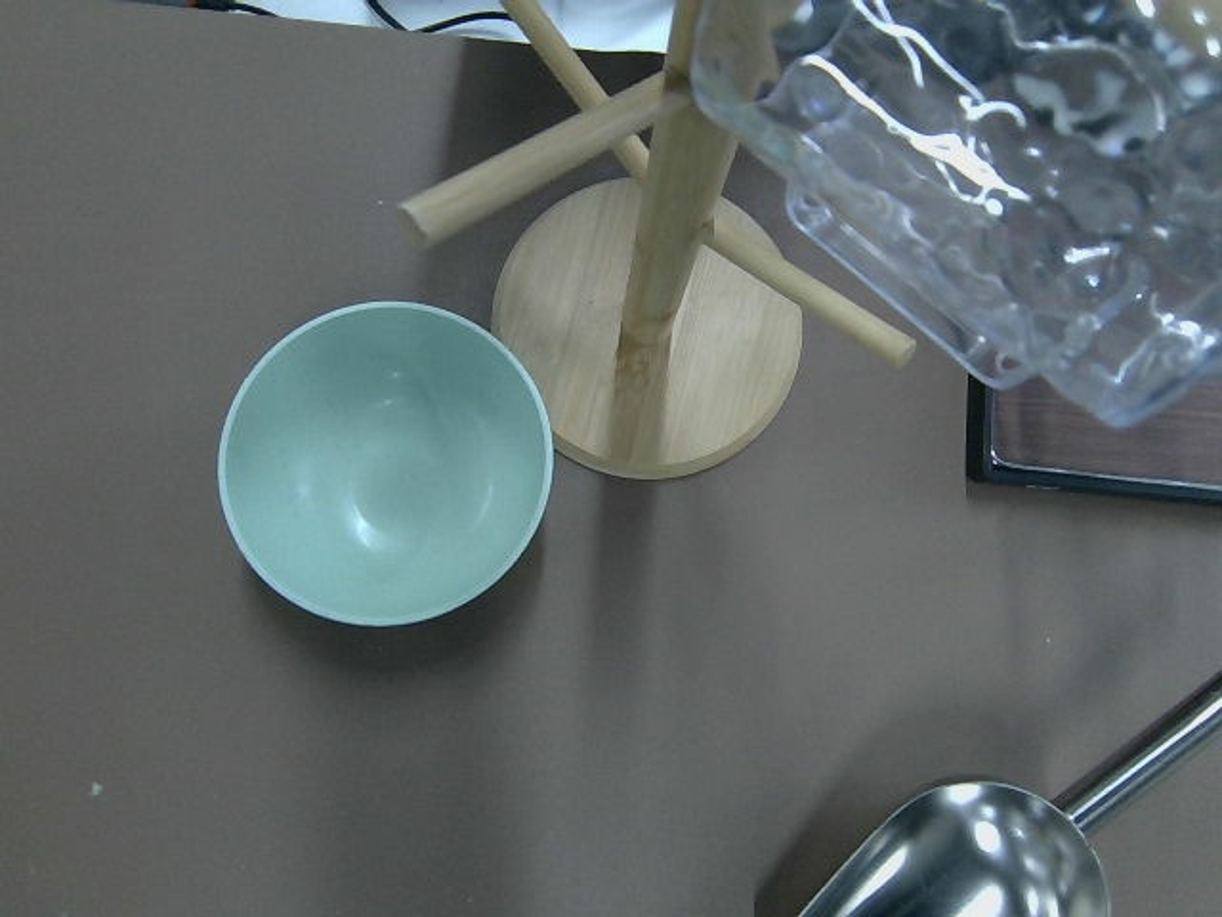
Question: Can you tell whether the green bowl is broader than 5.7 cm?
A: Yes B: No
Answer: A

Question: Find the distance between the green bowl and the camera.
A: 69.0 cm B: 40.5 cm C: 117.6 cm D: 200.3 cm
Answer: B

